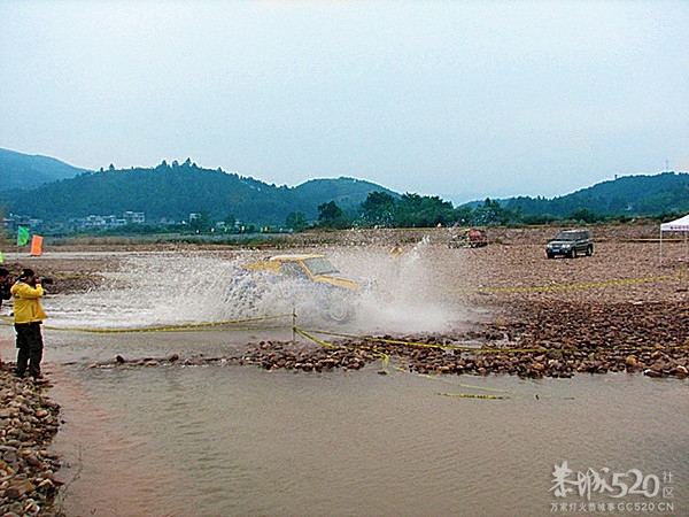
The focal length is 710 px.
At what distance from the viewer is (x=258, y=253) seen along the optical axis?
55.4m

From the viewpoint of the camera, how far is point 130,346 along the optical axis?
48.6 feet

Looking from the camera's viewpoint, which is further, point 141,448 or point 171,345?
point 171,345

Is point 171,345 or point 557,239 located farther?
point 557,239

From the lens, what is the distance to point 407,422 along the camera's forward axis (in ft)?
30.7

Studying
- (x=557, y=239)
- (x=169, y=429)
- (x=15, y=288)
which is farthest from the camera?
(x=557, y=239)

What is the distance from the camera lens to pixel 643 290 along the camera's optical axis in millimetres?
22875

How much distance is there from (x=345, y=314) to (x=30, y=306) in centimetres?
740

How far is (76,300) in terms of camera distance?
24.2 m

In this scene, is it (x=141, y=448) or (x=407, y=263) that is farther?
(x=407, y=263)

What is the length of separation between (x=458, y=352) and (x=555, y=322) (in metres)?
4.51

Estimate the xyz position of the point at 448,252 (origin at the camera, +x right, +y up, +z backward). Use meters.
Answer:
(6.91, 0.42, -47.47)

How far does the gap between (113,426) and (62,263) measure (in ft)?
140

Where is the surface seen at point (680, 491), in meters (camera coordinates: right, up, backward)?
(3.27, -2.27, -6.96)

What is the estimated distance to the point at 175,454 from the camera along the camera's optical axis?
8.19m

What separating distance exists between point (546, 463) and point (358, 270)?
16477 millimetres

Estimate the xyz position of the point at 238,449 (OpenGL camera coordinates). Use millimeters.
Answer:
(-1243, -2238, -8352)

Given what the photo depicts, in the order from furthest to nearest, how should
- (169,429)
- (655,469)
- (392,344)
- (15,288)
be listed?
1. (392,344)
2. (15,288)
3. (169,429)
4. (655,469)

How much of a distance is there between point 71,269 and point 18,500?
37.8m

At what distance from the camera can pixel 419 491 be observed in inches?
282

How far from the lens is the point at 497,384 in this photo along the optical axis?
36.4 ft

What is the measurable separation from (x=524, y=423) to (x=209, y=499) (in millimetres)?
4292

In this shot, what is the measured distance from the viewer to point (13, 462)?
7289mm
